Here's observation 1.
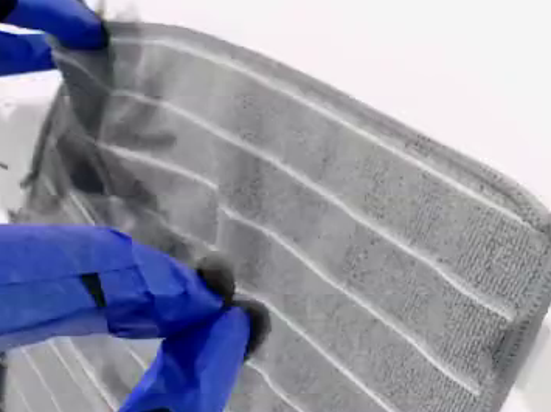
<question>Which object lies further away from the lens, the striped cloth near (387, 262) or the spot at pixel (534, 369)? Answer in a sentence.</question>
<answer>That's the striped cloth near (387, 262).</answer>
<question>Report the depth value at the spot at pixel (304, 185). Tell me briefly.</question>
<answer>About 24.8 centimetres.</answer>
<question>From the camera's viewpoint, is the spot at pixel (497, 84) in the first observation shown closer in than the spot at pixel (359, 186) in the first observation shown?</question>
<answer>yes</answer>
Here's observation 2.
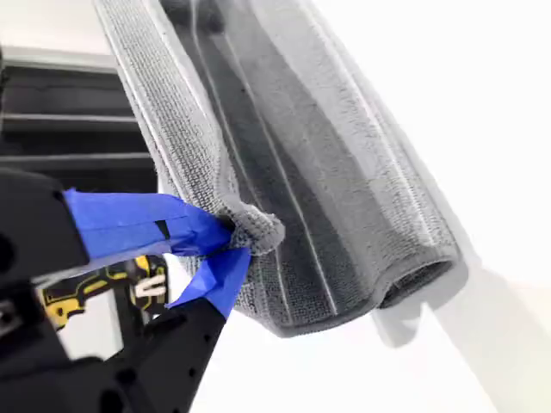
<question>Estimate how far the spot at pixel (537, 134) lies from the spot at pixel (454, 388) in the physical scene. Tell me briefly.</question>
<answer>About 11.1 centimetres.</answer>
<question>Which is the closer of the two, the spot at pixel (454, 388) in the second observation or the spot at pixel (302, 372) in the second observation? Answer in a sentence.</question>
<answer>The spot at pixel (454, 388) in the second observation sits closer.</answer>
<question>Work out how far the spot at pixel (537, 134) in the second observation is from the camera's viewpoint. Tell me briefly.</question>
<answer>Estimated at 12.6 centimetres.</answer>
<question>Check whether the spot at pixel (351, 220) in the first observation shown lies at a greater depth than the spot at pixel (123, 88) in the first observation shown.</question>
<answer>no</answer>
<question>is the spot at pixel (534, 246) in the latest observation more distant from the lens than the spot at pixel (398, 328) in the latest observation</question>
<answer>no</answer>
